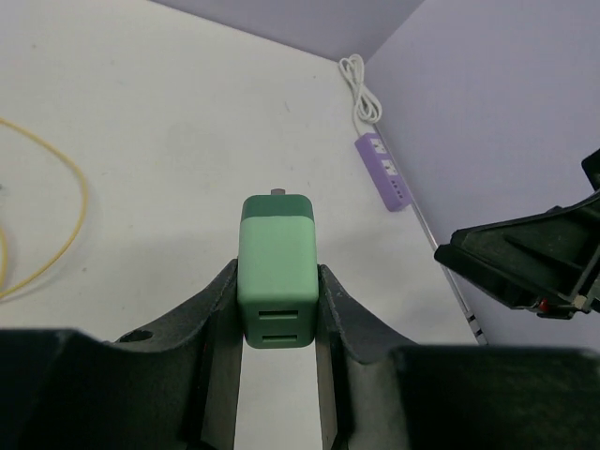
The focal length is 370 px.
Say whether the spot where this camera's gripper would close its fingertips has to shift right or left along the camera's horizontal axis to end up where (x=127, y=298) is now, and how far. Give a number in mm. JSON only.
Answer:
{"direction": "left", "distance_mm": 158}

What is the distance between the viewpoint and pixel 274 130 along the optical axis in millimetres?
593

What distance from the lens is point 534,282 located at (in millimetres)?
236

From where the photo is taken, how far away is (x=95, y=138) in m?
0.40

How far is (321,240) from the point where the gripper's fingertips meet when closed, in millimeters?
397

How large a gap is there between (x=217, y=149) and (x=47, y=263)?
0.25m

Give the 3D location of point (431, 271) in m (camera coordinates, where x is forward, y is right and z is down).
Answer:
(0.686, 0.249, 0.082)

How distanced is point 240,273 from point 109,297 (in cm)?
27.8

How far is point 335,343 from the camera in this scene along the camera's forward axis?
7.7cm

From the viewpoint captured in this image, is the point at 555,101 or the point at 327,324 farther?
the point at 555,101

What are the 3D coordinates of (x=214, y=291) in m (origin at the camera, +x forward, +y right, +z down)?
(0.108, -0.025, 0.019)

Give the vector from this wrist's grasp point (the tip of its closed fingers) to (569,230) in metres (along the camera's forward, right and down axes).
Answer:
(0.094, 0.188, -0.016)

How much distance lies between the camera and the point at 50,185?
35.3 cm

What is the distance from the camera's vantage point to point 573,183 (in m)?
0.61

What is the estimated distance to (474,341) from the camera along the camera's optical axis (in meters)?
0.67

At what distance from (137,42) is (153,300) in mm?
364

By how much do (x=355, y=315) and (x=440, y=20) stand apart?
2.754 ft

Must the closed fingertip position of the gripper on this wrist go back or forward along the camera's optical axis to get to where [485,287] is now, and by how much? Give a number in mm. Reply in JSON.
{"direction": "forward", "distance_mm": 175}

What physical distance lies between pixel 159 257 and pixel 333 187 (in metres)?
0.33

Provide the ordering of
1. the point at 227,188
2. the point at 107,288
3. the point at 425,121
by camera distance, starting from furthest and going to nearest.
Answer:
the point at 425,121 > the point at 227,188 > the point at 107,288

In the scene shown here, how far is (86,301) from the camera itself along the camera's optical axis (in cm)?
32.8

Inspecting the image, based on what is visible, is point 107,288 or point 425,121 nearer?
point 107,288

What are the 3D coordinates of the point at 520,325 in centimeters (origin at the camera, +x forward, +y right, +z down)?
(69.1, 42.2, 18.7)

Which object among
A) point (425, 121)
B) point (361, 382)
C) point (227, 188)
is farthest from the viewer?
point (425, 121)

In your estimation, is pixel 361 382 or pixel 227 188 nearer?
pixel 361 382

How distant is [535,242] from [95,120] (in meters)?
0.45

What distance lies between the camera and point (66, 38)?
0.44m
